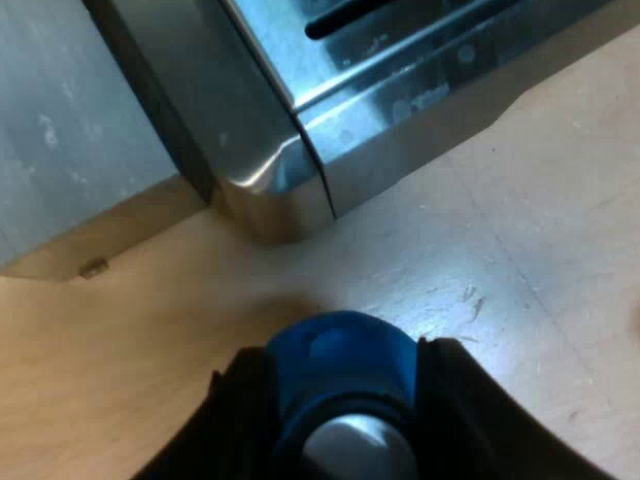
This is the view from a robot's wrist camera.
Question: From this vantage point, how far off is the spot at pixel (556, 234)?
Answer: 8.1 inches.

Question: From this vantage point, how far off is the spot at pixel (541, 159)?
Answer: 8.2 inches.

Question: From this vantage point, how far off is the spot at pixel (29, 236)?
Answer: 5.7 inches.

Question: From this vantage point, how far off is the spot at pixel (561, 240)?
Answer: 8.1 inches.

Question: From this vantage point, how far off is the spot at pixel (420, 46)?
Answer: 6.0 inches.

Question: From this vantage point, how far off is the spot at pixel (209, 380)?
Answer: 7.5 inches.

